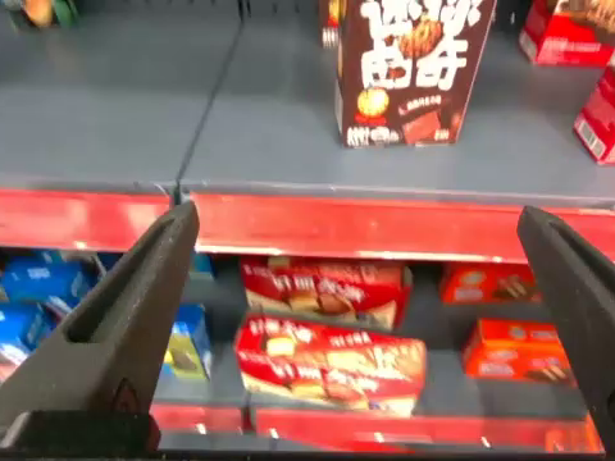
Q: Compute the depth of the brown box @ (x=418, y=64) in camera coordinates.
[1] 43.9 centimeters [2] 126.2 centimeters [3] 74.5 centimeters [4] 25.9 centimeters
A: 4
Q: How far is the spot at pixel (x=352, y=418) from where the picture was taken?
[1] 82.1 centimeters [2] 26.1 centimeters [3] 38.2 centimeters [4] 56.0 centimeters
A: 4
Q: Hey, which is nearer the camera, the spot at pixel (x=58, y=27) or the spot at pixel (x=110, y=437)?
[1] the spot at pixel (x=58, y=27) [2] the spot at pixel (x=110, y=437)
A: 2
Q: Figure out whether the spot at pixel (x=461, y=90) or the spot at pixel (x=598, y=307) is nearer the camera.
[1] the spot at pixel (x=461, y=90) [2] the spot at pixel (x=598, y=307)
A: 2
